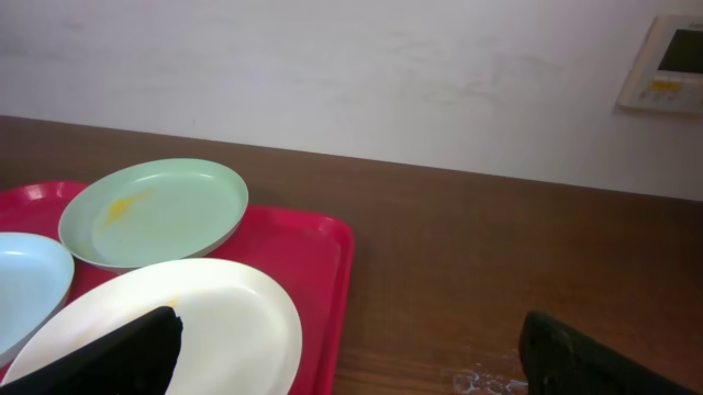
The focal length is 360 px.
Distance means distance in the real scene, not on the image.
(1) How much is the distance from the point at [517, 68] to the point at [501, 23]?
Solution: 7.0 cm
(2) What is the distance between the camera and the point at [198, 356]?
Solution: 26.9 cm
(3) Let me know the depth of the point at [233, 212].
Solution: 41.2 cm
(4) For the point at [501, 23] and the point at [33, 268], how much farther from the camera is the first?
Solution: 17.4 cm
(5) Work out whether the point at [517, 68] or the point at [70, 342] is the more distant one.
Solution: the point at [517, 68]
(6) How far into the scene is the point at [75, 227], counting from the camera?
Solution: 36.1 cm
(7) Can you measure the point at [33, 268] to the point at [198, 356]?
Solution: 19.4 cm
